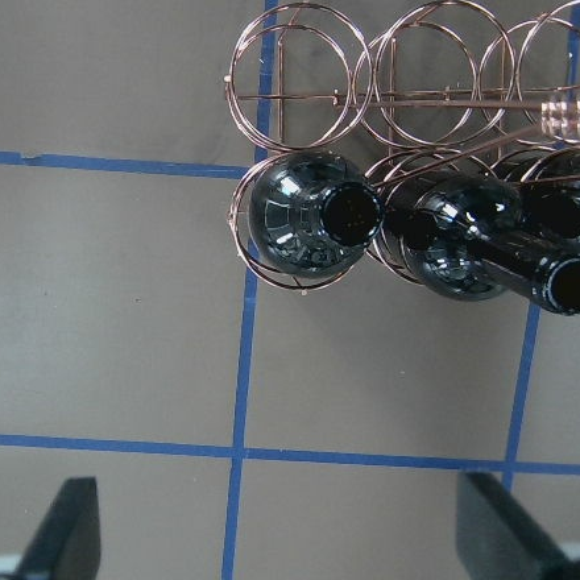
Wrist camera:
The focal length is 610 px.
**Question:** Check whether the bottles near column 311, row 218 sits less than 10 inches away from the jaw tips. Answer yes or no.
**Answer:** Yes

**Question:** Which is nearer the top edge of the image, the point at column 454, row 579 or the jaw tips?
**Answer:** The jaw tips

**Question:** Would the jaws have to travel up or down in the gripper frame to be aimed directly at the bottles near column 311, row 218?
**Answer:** Up

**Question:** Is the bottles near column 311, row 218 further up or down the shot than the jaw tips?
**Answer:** Up

